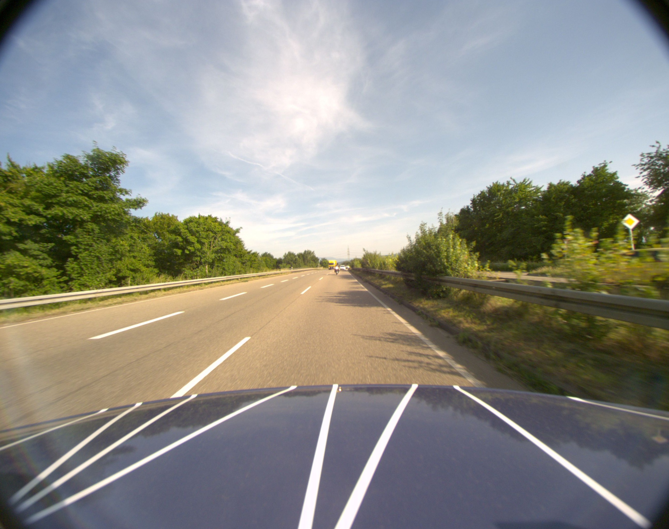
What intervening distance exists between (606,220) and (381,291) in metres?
31.6

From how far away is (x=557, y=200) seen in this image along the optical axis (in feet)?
89.9

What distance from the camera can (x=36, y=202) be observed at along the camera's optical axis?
10960mm

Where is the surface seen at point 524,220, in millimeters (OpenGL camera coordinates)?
(24519, 6036, -30596)

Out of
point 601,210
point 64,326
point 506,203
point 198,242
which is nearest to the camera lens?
point 64,326

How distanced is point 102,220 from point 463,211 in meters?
43.6

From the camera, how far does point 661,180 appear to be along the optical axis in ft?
74.6

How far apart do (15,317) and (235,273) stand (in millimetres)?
19363

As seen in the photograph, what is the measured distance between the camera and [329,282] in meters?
21.7

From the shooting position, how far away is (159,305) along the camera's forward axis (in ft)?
35.9

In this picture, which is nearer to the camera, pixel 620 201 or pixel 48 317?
pixel 48 317

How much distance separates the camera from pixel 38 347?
544 centimetres

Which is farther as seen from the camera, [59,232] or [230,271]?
[230,271]

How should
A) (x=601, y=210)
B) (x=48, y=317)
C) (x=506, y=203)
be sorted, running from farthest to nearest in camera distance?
(x=506, y=203), (x=601, y=210), (x=48, y=317)

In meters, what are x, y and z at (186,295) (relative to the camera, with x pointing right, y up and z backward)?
(-9.34, -1.77, -14.73)

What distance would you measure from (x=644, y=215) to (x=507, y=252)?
46.7 feet

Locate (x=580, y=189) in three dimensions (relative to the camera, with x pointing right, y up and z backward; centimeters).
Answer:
(2707, 859, -2602)

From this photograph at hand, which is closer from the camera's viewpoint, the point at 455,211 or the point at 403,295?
the point at 403,295

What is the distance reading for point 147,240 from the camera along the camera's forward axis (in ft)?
78.3

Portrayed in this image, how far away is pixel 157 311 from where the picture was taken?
9494 mm

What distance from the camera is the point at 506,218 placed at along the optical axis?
33499 mm

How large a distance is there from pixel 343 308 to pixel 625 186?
33913 millimetres

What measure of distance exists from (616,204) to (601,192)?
253 cm
